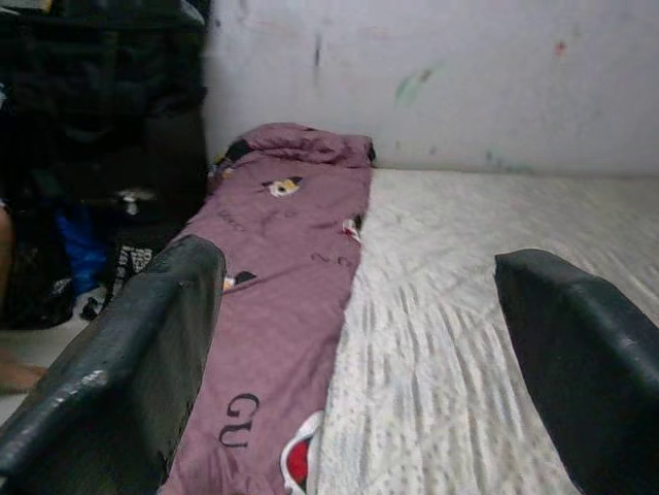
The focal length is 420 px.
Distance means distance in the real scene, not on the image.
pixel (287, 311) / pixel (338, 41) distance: 0.956 m
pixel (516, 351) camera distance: 0.095 m
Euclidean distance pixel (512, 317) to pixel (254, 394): 0.553 m
